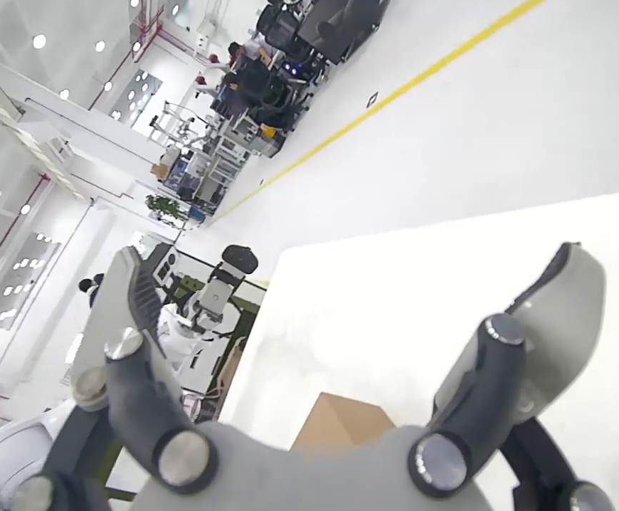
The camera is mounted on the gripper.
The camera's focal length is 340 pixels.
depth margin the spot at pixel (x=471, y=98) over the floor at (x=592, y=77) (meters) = 0.52
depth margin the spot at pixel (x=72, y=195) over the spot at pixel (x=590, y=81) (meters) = 5.27
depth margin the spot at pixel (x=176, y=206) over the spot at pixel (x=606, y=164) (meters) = 4.66
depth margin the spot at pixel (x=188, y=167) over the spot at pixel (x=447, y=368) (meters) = 4.76
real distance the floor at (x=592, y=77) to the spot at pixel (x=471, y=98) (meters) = 0.57
